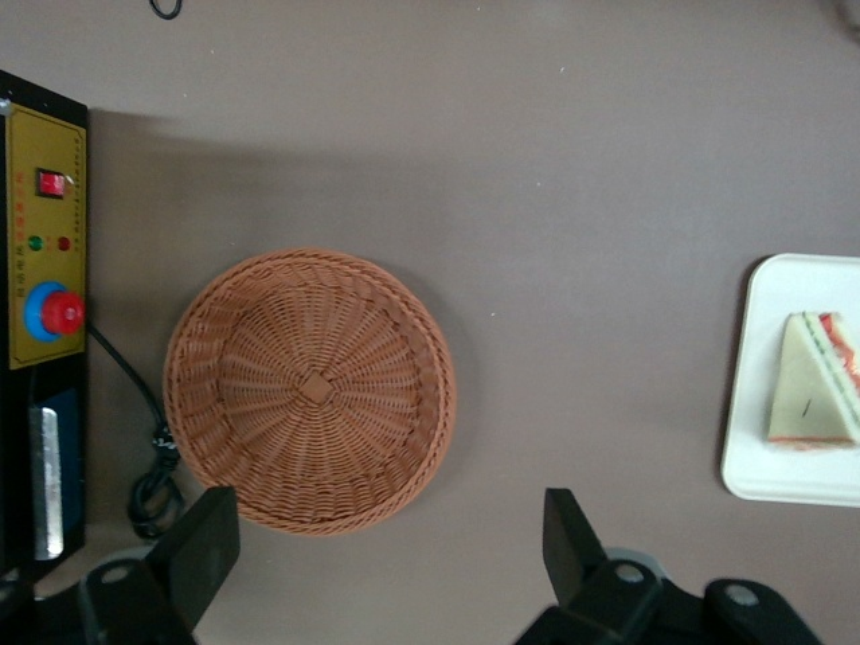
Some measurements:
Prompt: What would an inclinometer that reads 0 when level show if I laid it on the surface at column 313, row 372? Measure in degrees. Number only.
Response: 3

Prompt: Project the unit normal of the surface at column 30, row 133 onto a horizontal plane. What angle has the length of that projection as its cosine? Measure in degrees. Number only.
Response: 2

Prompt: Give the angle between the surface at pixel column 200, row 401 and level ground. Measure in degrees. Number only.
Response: 57

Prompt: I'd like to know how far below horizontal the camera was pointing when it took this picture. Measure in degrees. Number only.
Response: 83

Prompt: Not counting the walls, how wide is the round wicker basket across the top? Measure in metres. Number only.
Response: 0.274

